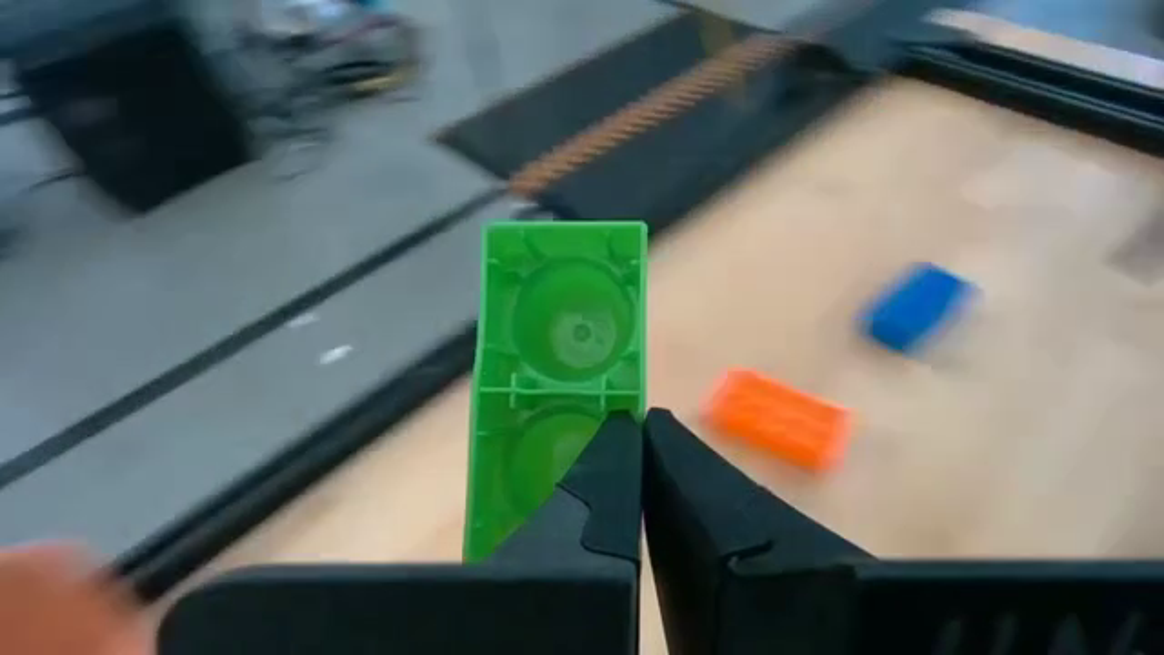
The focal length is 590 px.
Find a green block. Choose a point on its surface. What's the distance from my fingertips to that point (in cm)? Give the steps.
Where the fingertips would meet: pixel (641, 435), depth ≈ 11.0 cm
Green block: pixel (559, 370), depth ≈ 10.8 cm
Forward = object depth − fingertip depth = 10.8 − 11.0 = -0.2 cm
Right of the fingertips ≈ -1.5 cm
Down from the fingertips ≈ -1.2 cm
Straight-line distance = √(forward² + right² + down²) = √((-0.2)² + (-1.5)² + (-1.2)²) = 1.9 cm
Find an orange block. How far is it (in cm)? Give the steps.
Pixel: (782, 419)
Edges: (715, 393), (843, 446)
Span in pixels = √((843 − 715)² + (446 − 393)²) = 139 px
Real span ≈ 6.9 cm
Depth = focal length × real span / span in pixels = 590 × 6.9 / 139 = 29.3 cm
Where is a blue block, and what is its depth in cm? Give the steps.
Pixel: (928, 293)
Edges: (893, 283), (936, 328)
Span in pixels = √((936 − 893)² + (328 − 283)²) = 62 px
Real span ≈ 3.6 cm
Depth = focal length × real span / span in pixels = 590 × 3.6 / 62 = 34.3 cm
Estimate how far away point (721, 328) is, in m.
0.373
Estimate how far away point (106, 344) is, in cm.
152.4
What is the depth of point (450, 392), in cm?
34.8
